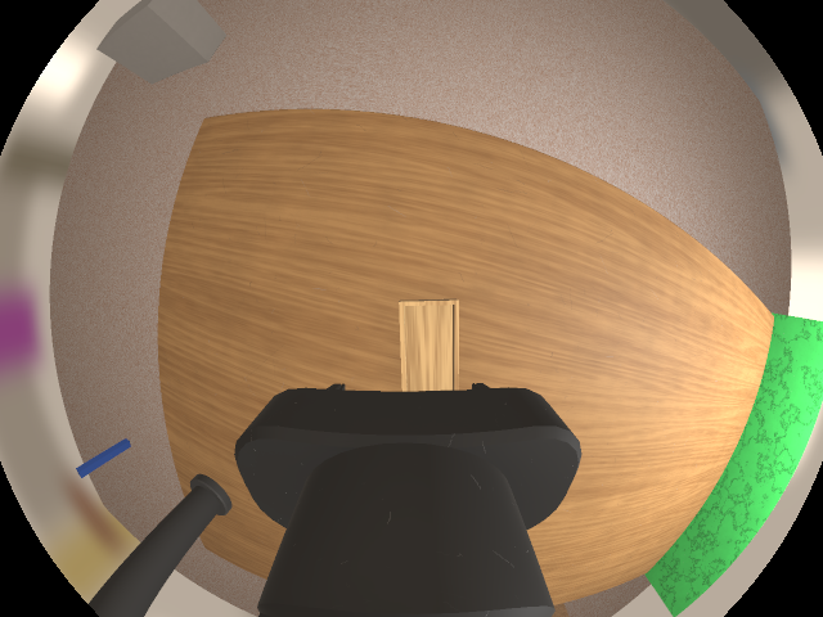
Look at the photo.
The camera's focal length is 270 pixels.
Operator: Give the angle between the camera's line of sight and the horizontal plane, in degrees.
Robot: 84
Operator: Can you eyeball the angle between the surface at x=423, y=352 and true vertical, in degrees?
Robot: 90
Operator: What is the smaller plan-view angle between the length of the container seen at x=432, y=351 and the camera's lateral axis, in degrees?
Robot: 88
